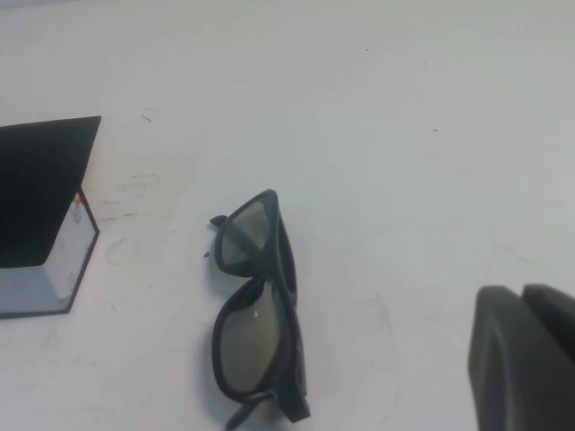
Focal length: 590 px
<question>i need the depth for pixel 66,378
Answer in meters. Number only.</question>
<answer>0.287</answer>
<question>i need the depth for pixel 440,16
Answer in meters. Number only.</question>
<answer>0.558</answer>
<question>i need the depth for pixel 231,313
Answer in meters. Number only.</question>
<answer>0.292</answer>
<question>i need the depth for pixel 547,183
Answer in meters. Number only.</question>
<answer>0.360</answer>
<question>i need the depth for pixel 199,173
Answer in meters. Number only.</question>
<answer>0.407</answer>
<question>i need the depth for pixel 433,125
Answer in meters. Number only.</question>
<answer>0.421</answer>
